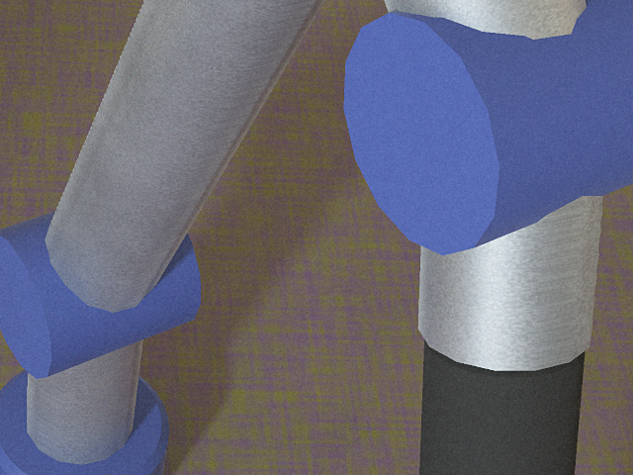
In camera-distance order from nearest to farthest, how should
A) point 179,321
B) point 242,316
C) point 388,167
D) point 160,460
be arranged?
point 388,167, point 179,321, point 160,460, point 242,316

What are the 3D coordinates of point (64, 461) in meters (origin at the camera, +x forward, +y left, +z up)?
(0.712, 0.117, -0.104)

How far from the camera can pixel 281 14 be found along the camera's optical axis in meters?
0.447

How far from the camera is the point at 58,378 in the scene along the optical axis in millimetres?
670

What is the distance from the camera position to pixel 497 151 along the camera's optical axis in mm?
374

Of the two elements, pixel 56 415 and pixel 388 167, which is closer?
pixel 388 167

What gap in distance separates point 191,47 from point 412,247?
444 mm

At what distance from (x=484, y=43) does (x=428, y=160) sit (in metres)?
0.036

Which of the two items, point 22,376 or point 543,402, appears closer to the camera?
point 543,402

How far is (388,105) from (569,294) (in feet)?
0.236

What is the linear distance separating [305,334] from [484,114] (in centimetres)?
47.2

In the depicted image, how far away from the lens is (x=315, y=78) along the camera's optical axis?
0.989 meters

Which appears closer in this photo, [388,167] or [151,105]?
[388,167]

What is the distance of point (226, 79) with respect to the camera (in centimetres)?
47.7

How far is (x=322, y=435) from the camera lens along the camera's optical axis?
790mm

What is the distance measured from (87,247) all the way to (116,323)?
0.057 meters

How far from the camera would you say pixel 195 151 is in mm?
516

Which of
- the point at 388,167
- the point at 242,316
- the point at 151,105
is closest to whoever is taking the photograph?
the point at 388,167

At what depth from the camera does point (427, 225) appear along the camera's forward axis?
0.409m

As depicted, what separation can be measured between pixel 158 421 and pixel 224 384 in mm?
73

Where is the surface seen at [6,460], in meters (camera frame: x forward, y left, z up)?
(0.709, 0.143, -0.103)

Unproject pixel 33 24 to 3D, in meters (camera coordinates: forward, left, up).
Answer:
(0.982, 0.181, 0.136)

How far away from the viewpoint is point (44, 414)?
27.31 inches
